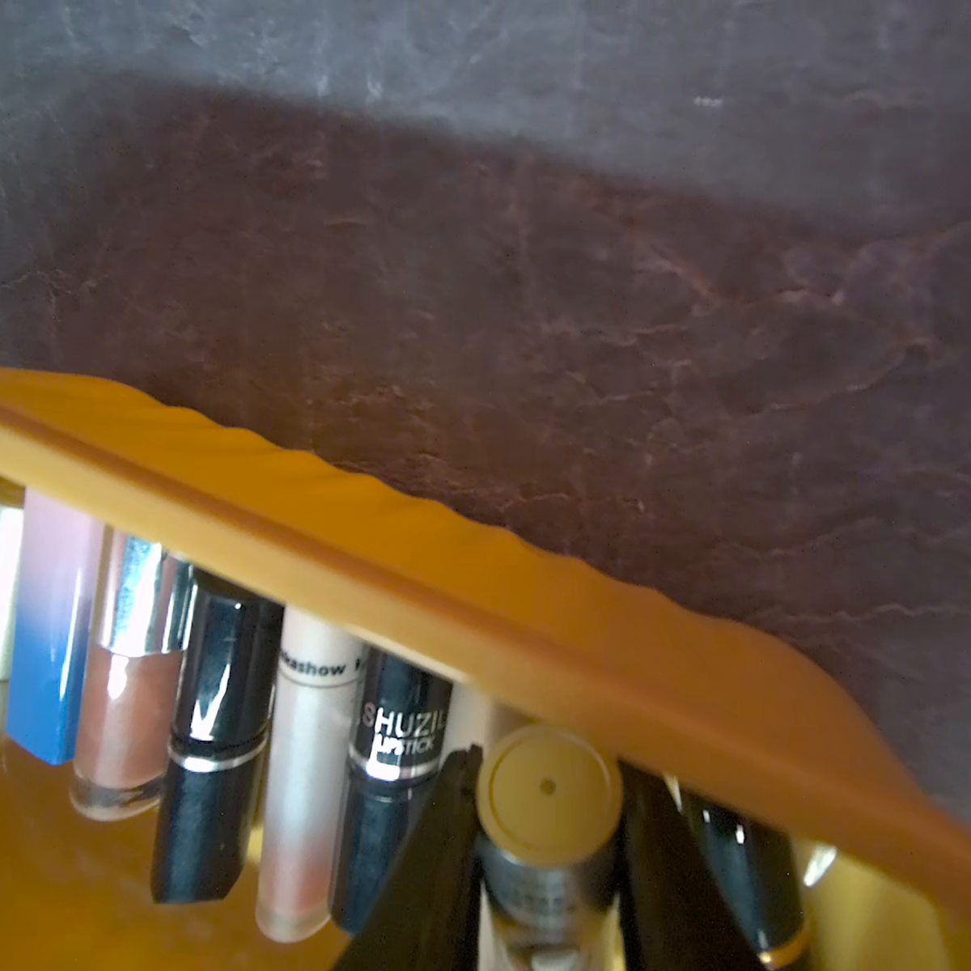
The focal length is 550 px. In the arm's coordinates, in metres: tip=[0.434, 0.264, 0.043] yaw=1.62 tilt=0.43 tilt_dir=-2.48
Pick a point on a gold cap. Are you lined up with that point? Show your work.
Gold cap: pixel (547, 789)
Where the gripper would land: (549, 785)
Gap right in the picture ≈ 0.005 m
Gap up in the picture ≈ 0.013 m
Picture right, in the arm's axes = (cos(yaw), sin(yaw)) = (cos(1.62), sin(1.62)) = (-0.049, 0.999)
Picture up, in the arm's axes = (-sin(yaw), cos(yaw)) = (-0.999, -0.049)
Move = gap right * picture right + gap up * picture up = 0.005 * (-0.049, 0.999) + 0.013 * (-0.999, -0.049) = (-0.013, 0.004) m
Target = tip + move = (0.434, 0.264) + (-0.013, 0.004) = (0.421, 0.268) m
Length of the move = sqrt((-0.013)^2 + 0.004^2) = 0.014 m
Lined up (within 0.02 m)? 0.014 < 0.02, so yes
